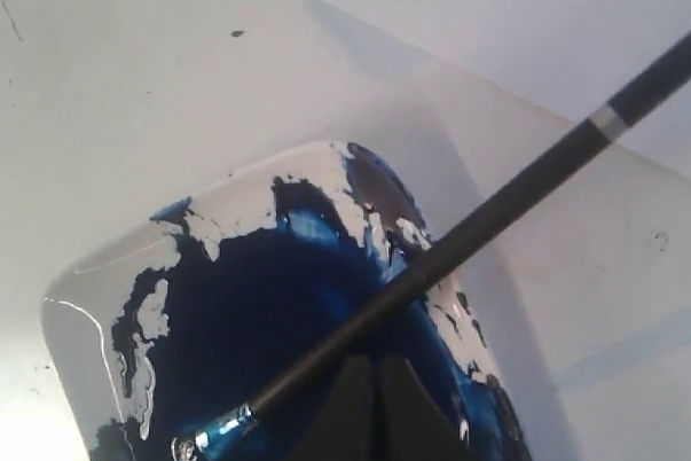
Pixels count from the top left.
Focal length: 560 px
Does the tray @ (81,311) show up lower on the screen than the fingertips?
No.
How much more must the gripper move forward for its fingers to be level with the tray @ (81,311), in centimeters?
17.7 centimeters.
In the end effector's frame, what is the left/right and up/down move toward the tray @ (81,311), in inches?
Left 6.0 inches, down 2.5 inches.
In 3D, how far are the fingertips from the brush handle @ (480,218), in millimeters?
82 millimeters.
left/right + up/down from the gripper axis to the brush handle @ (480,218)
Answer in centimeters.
Right 3.6 centimeters, up 2.0 centimeters.
